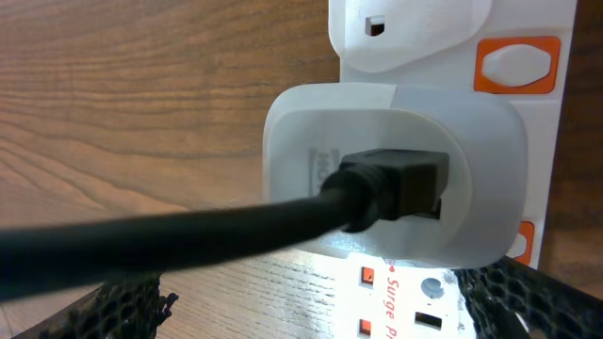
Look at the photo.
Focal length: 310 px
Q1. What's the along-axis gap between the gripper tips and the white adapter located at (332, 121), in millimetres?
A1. 6

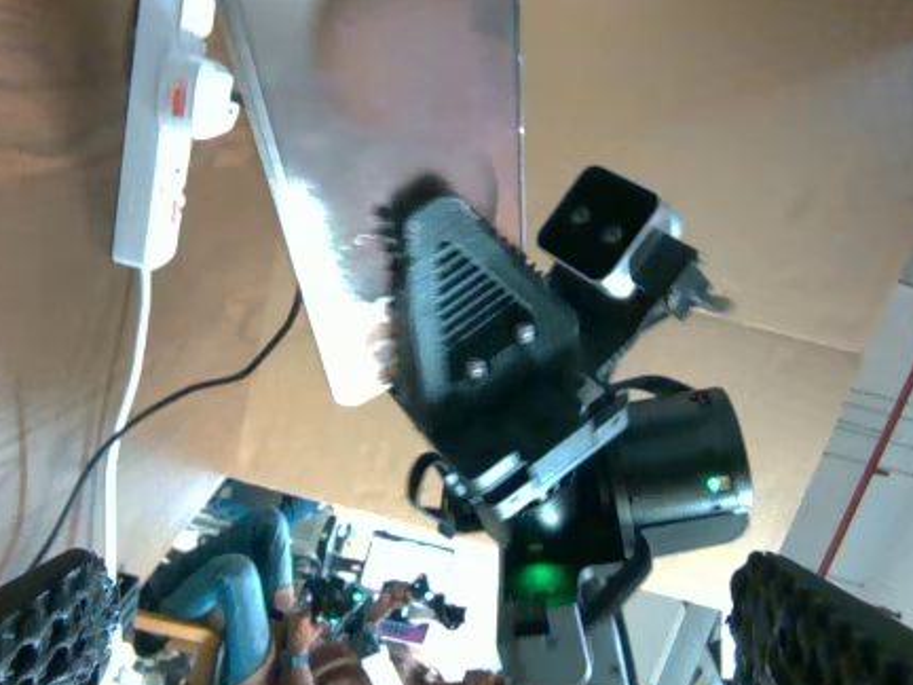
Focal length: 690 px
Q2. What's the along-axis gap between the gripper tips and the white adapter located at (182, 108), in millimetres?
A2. 390

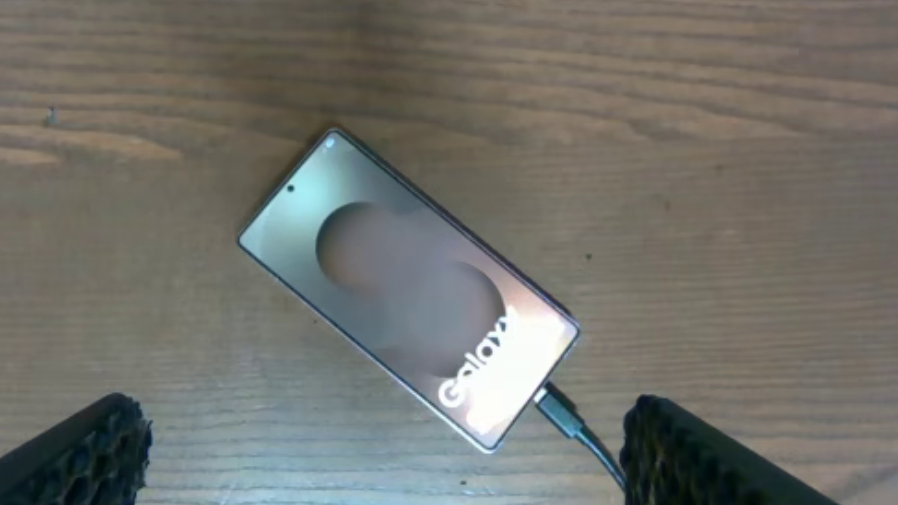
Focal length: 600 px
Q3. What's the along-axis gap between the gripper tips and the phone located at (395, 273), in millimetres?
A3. 182

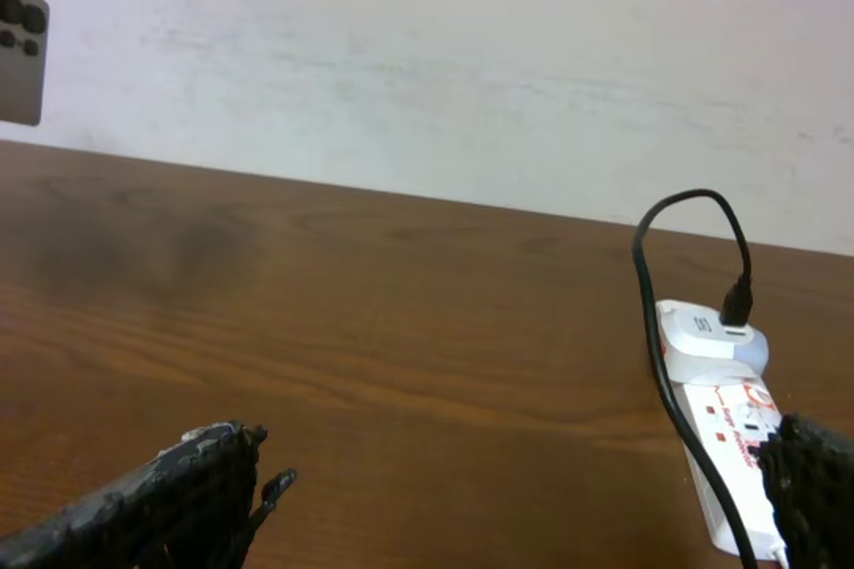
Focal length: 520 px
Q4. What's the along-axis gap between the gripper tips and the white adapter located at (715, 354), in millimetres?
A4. 212

